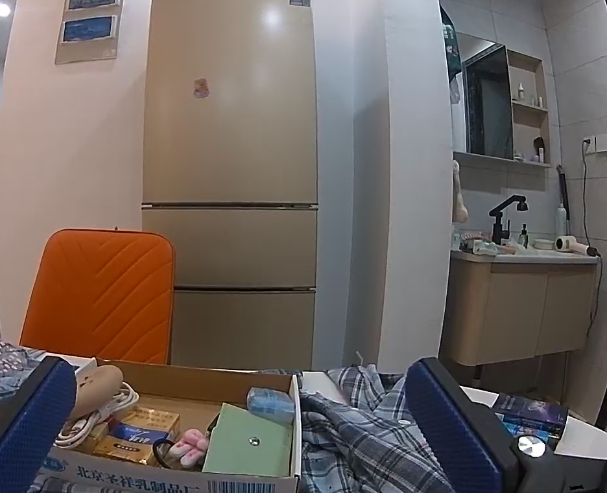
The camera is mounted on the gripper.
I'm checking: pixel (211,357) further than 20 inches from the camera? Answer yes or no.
yes

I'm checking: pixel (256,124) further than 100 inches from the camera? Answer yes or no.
no

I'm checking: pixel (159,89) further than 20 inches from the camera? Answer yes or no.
yes

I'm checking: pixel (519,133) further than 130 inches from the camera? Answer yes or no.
no

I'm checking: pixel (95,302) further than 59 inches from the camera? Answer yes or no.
no

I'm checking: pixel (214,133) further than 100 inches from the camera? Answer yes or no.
no

